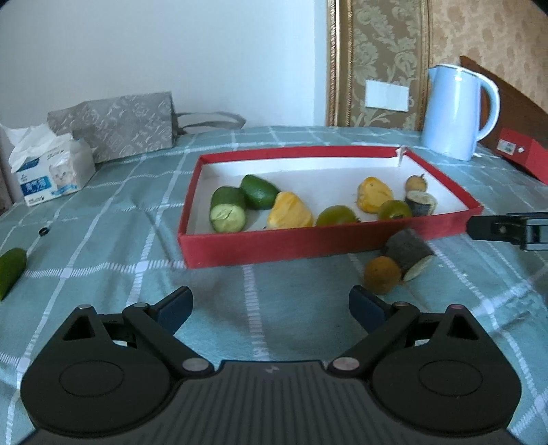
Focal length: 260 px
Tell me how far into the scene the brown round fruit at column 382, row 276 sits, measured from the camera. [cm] 16.6
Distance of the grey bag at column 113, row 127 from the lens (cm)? 40.9
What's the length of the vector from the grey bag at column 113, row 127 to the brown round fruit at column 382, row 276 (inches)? 20.3
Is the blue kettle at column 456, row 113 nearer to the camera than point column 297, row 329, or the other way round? point column 297, row 329
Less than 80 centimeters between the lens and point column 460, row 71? Yes.
